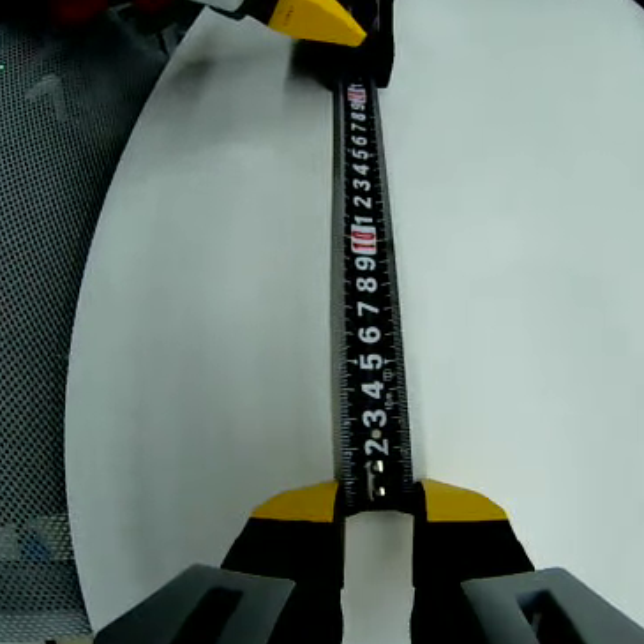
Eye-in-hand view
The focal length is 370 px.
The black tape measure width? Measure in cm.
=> 2.3 cm
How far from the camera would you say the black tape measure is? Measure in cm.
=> 11.3 cm
